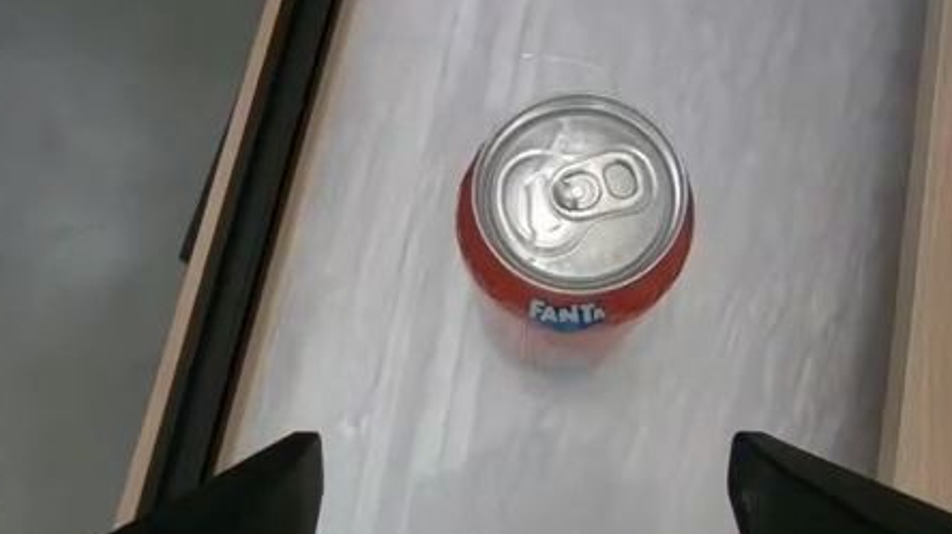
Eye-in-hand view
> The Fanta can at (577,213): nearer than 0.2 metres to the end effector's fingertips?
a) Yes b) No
a) Yes
